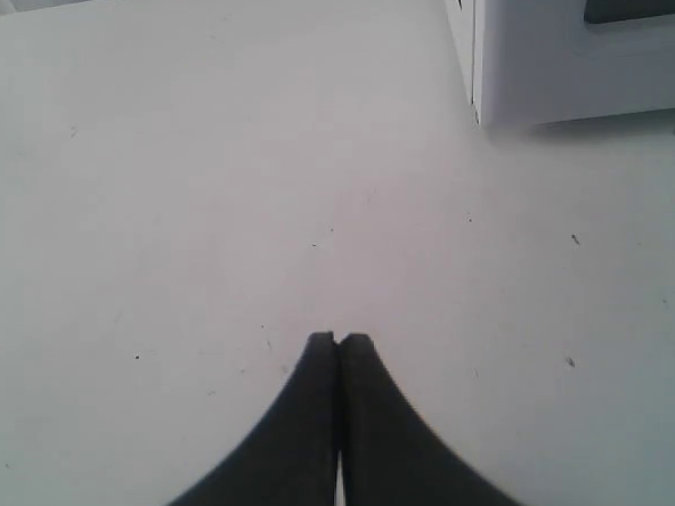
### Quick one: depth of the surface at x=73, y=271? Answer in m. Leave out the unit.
0.345

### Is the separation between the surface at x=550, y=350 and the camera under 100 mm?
no

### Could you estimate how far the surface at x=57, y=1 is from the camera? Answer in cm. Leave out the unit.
73.6

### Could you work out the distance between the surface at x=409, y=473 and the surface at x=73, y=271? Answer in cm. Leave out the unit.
32.3

